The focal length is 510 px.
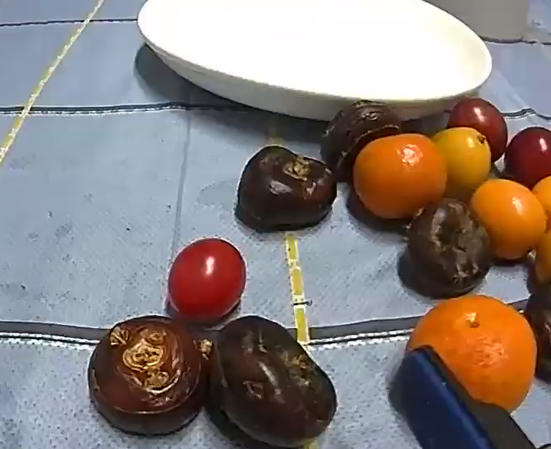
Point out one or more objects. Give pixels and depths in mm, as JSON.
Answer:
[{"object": "cherry tomato", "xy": [208, 280], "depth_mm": 178}]

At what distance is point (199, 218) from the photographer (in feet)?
0.76

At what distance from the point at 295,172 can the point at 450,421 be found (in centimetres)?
15.3

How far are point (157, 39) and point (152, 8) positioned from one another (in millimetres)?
69

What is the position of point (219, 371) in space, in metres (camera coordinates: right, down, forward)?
(-0.016, 0.043, 0.144)

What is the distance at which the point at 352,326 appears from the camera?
0.641ft

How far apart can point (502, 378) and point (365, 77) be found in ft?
0.83

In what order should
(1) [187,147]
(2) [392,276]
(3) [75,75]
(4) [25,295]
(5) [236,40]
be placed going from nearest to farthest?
(4) [25,295] < (2) [392,276] < (1) [187,147] < (3) [75,75] < (5) [236,40]

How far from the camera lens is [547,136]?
0.25 m

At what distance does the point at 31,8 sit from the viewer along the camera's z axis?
441 mm

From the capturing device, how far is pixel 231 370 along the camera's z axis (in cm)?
14.2

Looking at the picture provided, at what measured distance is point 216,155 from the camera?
0.27 m

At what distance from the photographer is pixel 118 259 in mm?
209

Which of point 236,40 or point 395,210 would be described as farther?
point 236,40

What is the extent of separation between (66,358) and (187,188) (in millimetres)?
107

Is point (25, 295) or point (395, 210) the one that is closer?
point (25, 295)

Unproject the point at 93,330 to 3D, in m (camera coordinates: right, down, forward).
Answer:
(-0.069, 0.041, 0.182)

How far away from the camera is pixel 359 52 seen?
379 mm
